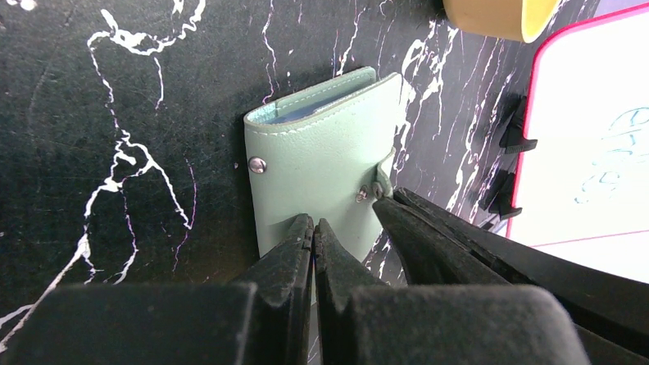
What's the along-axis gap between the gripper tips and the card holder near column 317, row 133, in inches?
0.5

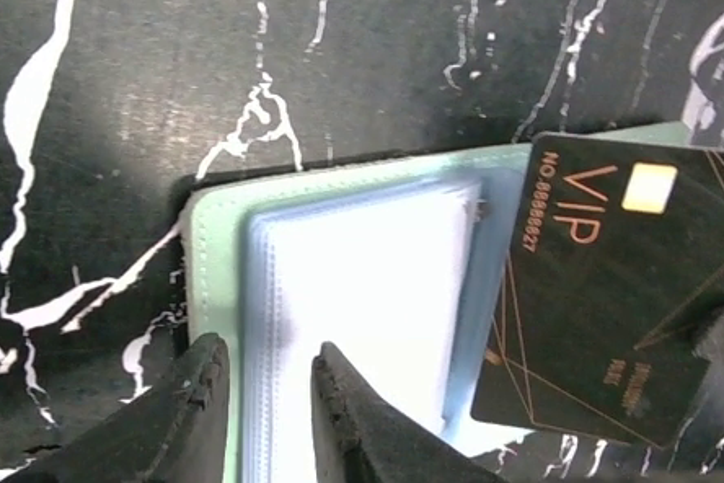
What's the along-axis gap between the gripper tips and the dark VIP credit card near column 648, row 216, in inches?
1.0

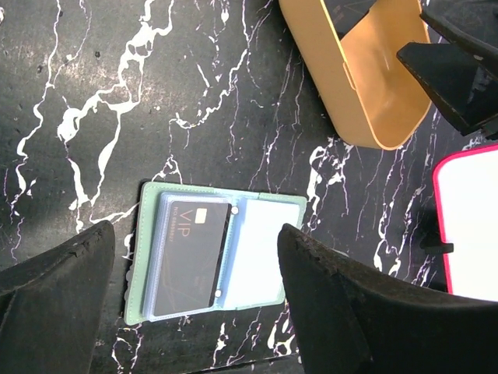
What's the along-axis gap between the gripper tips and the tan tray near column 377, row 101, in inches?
7.7

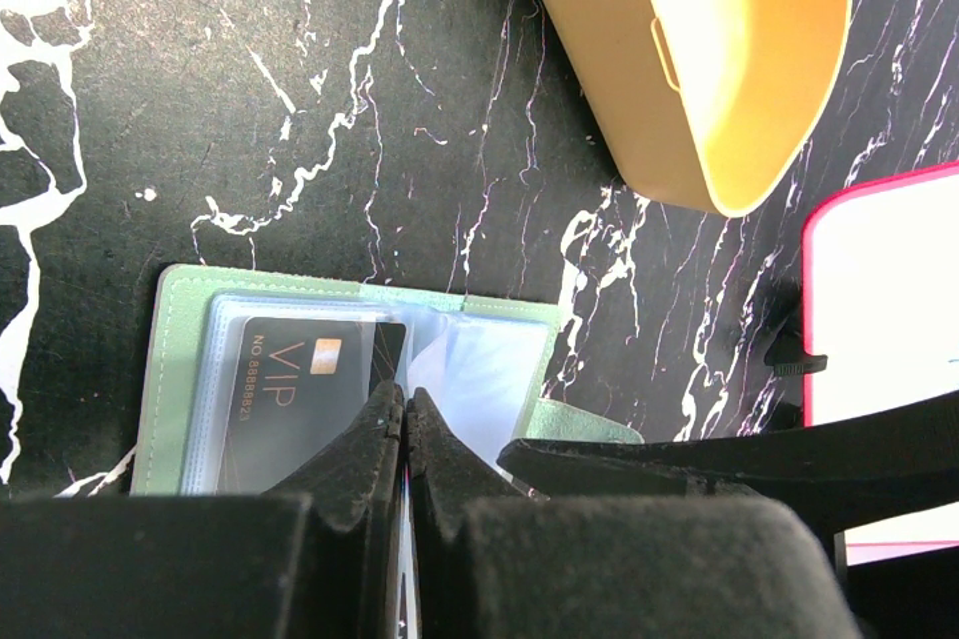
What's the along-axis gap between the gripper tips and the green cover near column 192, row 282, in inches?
0.8

